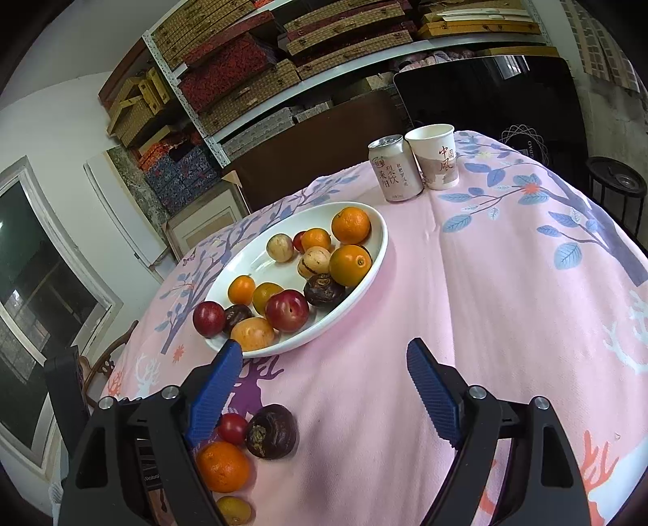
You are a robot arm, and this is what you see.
Looking at point (154, 213) and point (231, 167), the camera sits closer to point (231, 167).
Point (427, 422) lies at roughly 0.129m from the camera.
Relative to the camera, point (493, 146) is deeper than point (410, 313) by 0.125m.
Point (410, 313) and point (154, 213) are 1.706m apart.
In this image, the depth of point (459, 220) is roughly 0.246m.
The estimated distance from point (370, 484) to point (493, 146) is 0.498m.
Point (459, 220) lies at a distance from point (427, 422) of about 0.212m.
